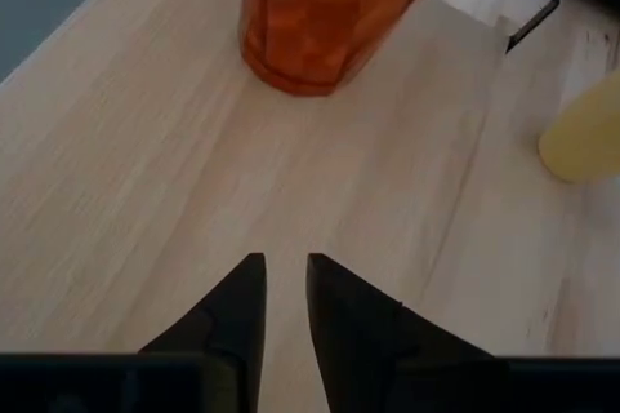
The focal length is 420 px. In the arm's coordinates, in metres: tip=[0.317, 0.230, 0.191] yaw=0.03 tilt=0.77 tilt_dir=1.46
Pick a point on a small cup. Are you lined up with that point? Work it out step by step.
Small cup: at (603, 141)
Spot straight below the gripper: (263, 311)
Gap right in the picture ≈ 0.300 m
Gap up in the picture ≈ 0.159 m
Picture right, in the arm's axes = (cos(yaw), sin(yaw)) = (cos(0.03), sin(0.03)) = (1.000, 0.030)
Picture up, in the arm's axes = (-sin(yaw), cos(yaw)) = (-0.030, 1.000)
Move = gap right · picture right + gap up · picture up = 0.300 · (1.000, 0.030) + 0.159 · (-0.030, 1.000) = (0.295, 0.168) m
New position = tip + move = (0.317, 0.230) + (0.295, 0.168) = (0.612, 0.398) m
Length of the move = √(0.295² + 0.168²) = 0.339 m
Lined up (within 0.02 m)? 0.339 ≥ 0.02, so no
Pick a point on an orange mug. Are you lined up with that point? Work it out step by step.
Orange mug: at (320, 12)
Spot straight below the gripper: (263, 311)
Gap right in the picture ≈ 0.013 m
Gap up in the picture ≈ 0.096 m
Picture right, in the arm's axes = (cos(yaw), sin(yaw)) = (cos(0.03), sin(0.03)) = (1.000, 0.030)
Picture up, in the arm's axes = (-sin(yaw), cos(yaw)) = (-0.030, 1.000)
Move = gap right · picture right + gap up · picture up = 0.013 · (1.000, 0.030) + 0.096 · (-0.030, 1.000) = (0.010, 0.096) m
New position = tip + move = (0.317, 0.230) + (0.010, 0.096) = (0.327, 0.326) m
Length of the move = √(0.010² + 0.096²) = 0.097 m
Lined up (within 0.02 m)? 0.097 ≥ 0.02, so no
